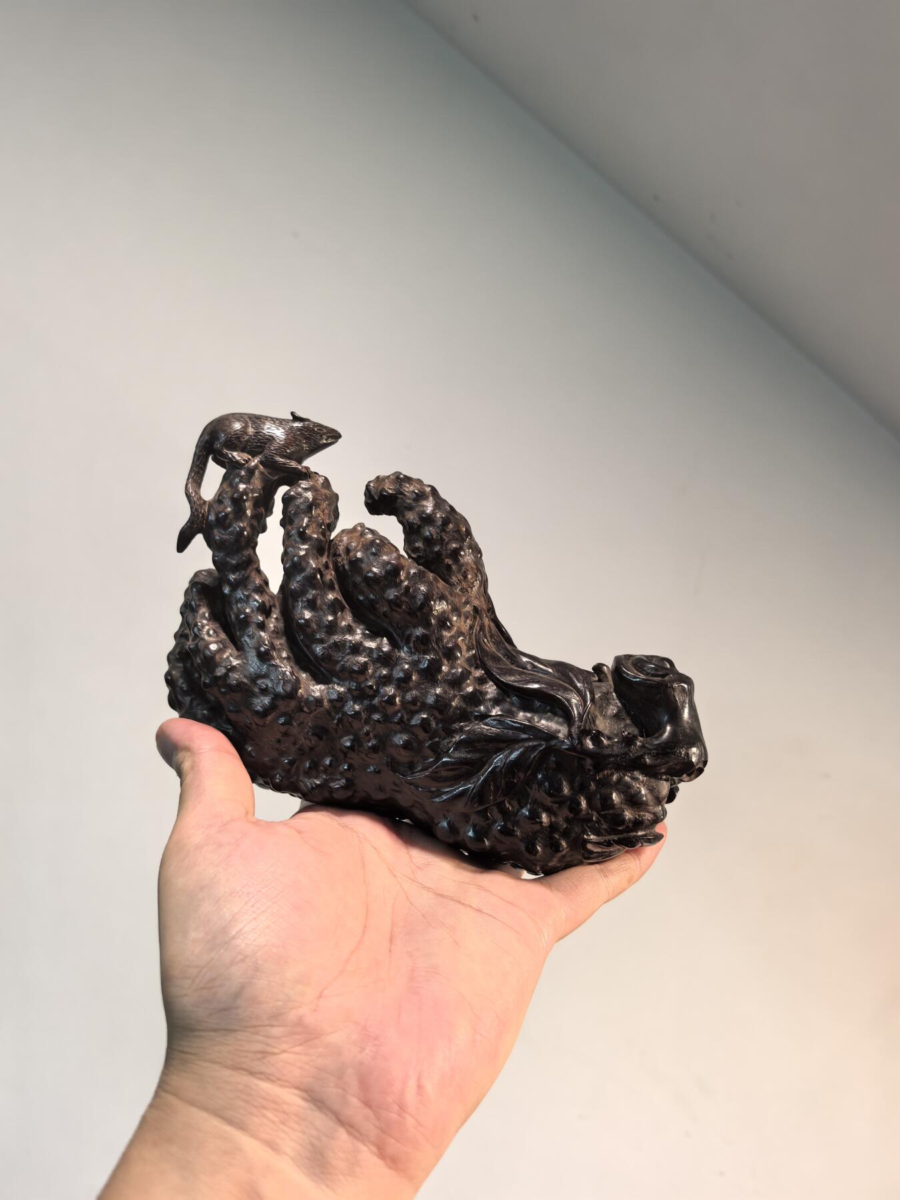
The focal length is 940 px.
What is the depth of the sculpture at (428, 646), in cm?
32.5
